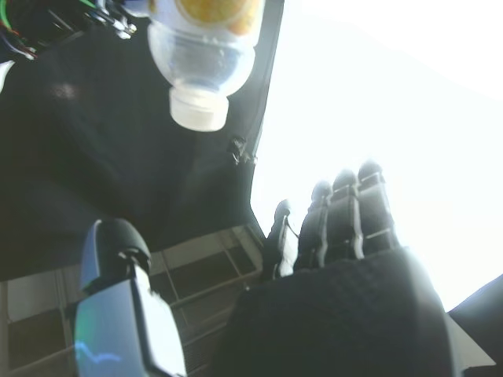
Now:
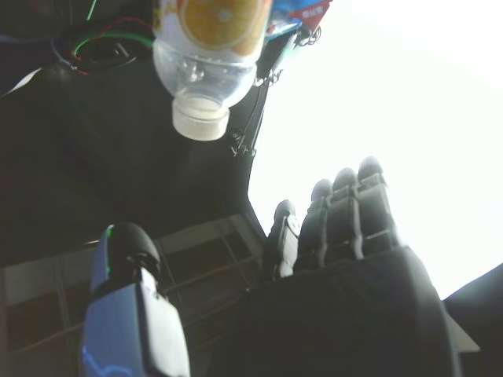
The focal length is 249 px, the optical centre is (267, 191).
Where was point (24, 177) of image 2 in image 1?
[27, 189]
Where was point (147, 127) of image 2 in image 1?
[149, 137]
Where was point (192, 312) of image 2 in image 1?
[196, 328]
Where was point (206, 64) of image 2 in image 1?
[202, 44]
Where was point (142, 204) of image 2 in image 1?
[145, 215]
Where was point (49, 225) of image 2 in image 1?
[51, 238]
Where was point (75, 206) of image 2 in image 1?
[77, 218]
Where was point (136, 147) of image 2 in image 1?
[138, 157]
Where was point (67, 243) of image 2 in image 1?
[68, 256]
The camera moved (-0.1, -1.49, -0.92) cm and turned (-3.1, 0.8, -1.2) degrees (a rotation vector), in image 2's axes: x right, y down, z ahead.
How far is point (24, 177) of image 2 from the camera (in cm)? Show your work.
Same point in image 1: (27, 189)
Lens distortion: too large to triangulate
Depth ≈ 61.8 cm
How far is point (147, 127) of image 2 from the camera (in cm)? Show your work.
Same point in image 1: (149, 137)
Lens distortion: small
Corrected for the turn = (149, 137) rotated by (3.1, -0.8, 1.2) degrees = (144, 120)
Shift in y = 120 − 127 = -7 px, too small to triangulate
Depth ≈ 66.2 cm
